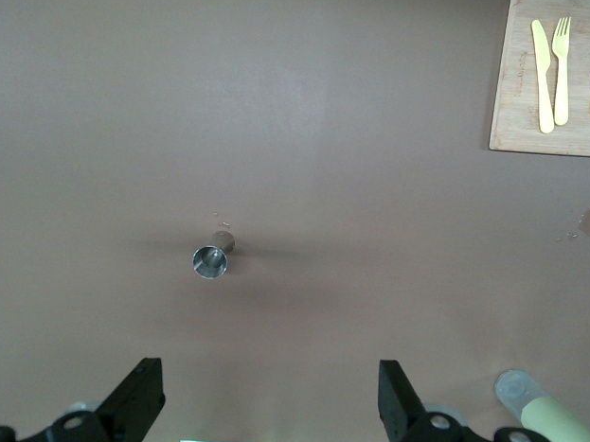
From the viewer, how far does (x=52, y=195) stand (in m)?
0.60

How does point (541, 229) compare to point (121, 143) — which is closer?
point (121, 143)

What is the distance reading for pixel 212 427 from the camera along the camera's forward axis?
68.6 centimetres

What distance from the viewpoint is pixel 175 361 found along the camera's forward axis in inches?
25.93

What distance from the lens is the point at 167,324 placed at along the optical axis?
0.65m

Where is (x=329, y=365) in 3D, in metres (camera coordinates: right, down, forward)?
(0.063, 0.268, 0.673)

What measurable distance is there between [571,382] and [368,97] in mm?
672

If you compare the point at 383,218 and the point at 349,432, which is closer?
the point at 383,218

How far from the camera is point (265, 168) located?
60.3 cm

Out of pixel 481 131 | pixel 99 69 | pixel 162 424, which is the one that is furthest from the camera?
pixel 162 424

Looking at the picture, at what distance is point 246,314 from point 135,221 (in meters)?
0.25

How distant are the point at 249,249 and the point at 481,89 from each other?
0.46 m

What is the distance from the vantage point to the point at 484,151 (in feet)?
2.01

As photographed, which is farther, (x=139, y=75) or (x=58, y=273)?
(x=58, y=273)

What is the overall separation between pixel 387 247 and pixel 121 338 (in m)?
0.50

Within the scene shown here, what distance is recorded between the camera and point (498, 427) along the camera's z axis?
0.71 metres

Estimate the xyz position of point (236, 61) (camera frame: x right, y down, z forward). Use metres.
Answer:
(-0.091, -0.247, 0.571)

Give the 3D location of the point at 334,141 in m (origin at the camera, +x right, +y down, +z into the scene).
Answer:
(0.065, -0.130, 0.600)

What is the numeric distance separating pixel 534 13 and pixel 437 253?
15.78 inches

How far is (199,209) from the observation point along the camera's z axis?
24.04 inches

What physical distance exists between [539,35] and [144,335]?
0.81 metres

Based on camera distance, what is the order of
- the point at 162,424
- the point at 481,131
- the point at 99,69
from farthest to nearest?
the point at 162,424 > the point at 481,131 > the point at 99,69

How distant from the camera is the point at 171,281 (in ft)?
2.07
